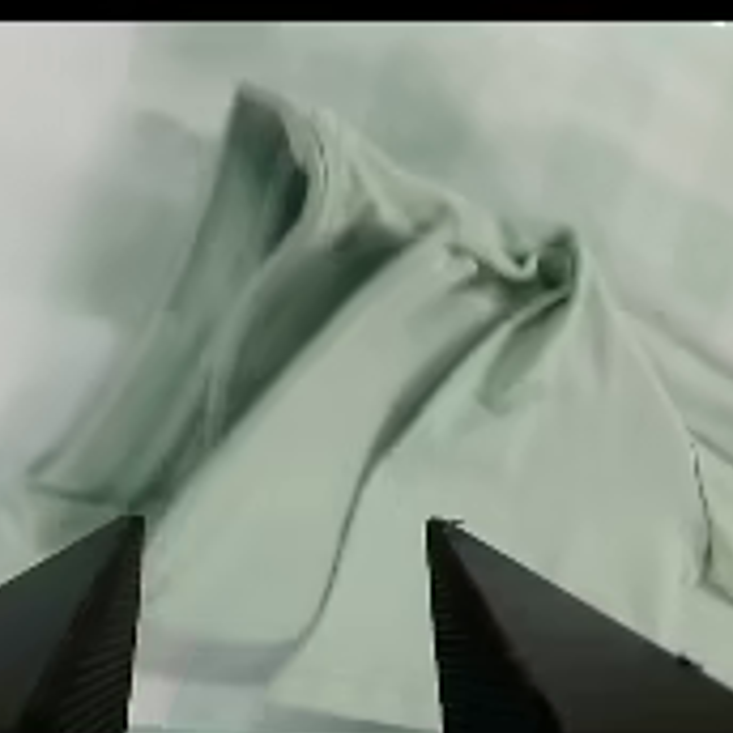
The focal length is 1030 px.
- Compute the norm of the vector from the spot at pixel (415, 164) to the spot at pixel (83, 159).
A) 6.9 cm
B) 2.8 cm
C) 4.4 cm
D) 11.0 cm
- D
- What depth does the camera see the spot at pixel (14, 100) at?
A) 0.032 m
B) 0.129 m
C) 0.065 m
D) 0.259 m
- D
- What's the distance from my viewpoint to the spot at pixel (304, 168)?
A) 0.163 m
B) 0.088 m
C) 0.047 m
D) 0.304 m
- D
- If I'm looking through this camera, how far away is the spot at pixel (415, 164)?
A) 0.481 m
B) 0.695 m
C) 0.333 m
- C
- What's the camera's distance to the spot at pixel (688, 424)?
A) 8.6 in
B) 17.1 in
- B
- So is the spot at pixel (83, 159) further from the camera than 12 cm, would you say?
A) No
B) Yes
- B
